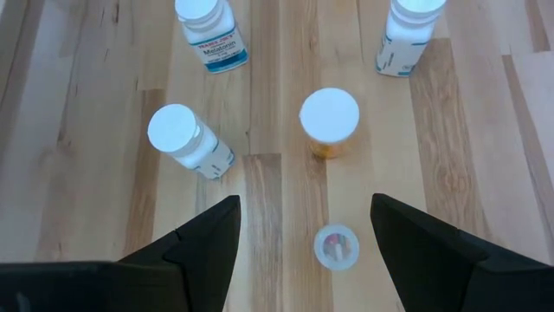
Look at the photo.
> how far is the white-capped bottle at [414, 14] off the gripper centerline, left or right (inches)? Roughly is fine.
Right by 4 inches.
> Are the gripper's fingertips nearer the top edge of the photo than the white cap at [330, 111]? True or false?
False.
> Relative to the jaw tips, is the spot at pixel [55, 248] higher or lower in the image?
Lower.
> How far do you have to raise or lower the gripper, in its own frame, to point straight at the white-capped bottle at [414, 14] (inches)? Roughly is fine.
Up by 3 inches.
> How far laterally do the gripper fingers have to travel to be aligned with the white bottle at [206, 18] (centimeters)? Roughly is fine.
Left by 7 centimeters.
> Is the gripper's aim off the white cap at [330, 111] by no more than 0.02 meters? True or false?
False.
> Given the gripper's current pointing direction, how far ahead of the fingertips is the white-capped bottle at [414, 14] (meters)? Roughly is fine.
0.14 meters.
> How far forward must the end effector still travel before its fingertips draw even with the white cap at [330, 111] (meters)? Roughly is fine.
0.12 meters.
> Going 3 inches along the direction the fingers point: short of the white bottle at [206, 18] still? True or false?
True.
